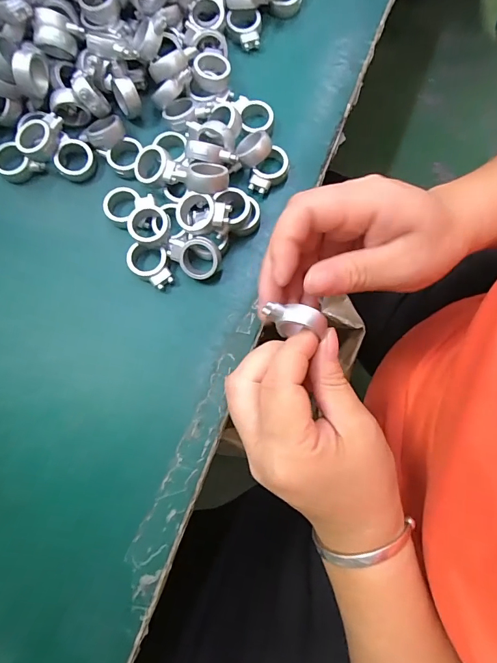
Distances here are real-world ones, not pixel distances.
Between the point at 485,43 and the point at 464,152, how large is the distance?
11.26 inches

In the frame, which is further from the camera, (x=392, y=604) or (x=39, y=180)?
(x=39, y=180)

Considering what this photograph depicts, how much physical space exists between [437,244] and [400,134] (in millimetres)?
1074

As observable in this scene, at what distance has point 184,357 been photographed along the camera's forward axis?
25.0cm

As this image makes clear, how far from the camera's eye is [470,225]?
0.708 ft

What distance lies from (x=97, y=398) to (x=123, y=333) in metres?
0.044

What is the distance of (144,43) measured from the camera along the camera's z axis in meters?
0.260

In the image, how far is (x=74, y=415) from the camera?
0.805ft

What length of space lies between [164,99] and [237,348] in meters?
0.180

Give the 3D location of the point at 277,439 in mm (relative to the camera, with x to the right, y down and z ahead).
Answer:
(13, 49, 175)

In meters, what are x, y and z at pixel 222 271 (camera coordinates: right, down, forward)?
(-0.018, -0.040, 0.260)

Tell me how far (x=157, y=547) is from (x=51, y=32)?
0.331 metres

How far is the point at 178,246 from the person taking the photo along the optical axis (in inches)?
9.65

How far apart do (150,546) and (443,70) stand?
4.350 ft

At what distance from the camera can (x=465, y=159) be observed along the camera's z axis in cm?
109.0

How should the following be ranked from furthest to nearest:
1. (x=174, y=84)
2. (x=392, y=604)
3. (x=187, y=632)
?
(x=187, y=632), (x=174, y=84), (x=392, y=604)

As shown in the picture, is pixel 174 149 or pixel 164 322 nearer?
pixel 164 322

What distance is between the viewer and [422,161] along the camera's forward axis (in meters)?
1.105

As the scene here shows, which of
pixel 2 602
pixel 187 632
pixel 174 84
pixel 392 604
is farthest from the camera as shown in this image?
pixel 187 632

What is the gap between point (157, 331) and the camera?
0.254 meters

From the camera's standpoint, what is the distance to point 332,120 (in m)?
0.281

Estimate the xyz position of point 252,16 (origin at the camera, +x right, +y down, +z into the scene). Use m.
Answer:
(0.003, -0.236, 0.290)

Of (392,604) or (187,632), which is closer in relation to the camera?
(392,604)
